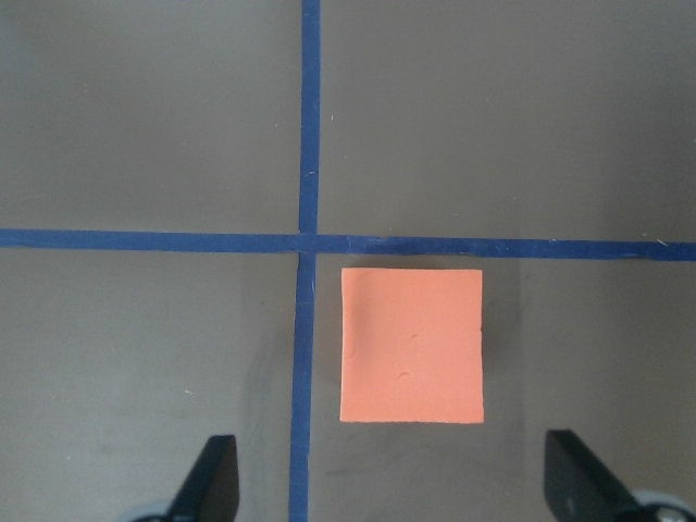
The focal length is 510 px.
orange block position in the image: column 411, row 345
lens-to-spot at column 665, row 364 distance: 25.6 cm
